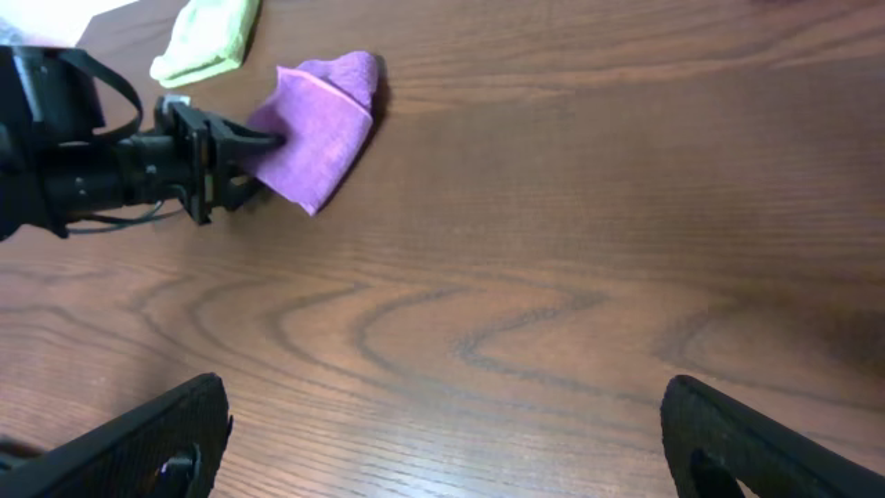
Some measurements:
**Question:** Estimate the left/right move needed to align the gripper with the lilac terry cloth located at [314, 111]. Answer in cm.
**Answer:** 12.5 cm to the left

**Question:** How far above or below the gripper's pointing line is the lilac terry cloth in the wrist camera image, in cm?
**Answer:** 1.0 cm up

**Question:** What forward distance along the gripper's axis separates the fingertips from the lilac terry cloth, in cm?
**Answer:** About 38.3 cm

